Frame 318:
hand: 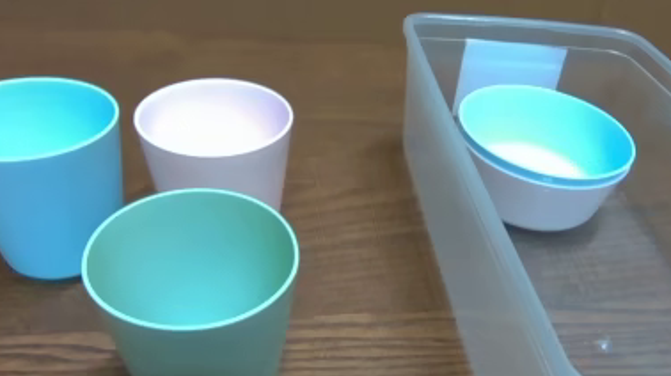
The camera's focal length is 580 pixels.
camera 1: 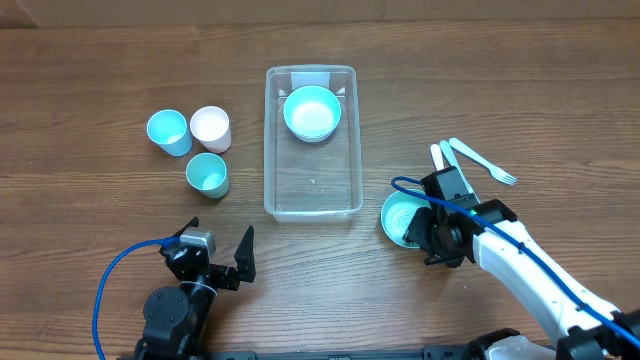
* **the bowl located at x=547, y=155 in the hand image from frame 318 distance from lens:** 419 millimeters.
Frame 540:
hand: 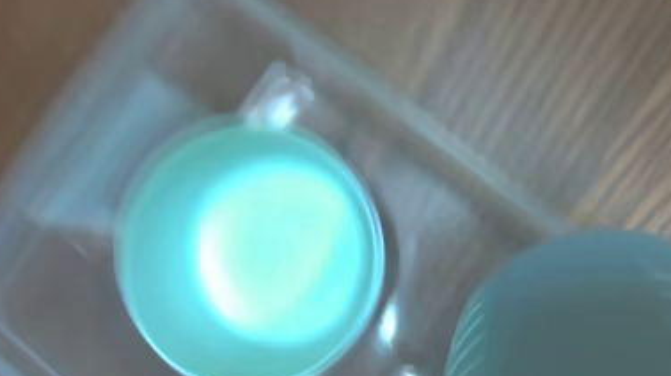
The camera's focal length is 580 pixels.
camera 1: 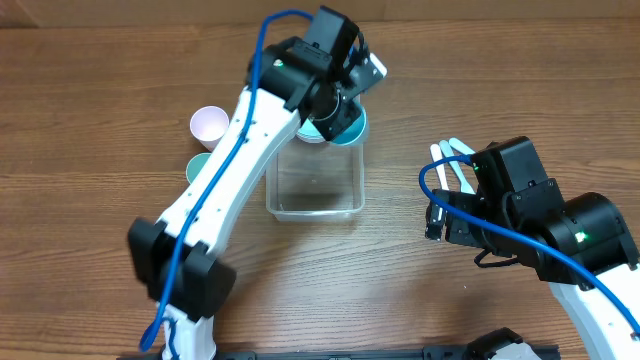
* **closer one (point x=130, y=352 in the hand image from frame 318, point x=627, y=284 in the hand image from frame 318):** Point x=130, y=352 in the hand image from frame 318.
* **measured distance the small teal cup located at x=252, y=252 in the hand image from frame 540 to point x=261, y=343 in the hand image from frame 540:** 48 millimeters.
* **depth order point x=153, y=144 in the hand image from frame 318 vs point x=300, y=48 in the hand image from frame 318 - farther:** Point x=300, y=48 in the hand image from frame 318.
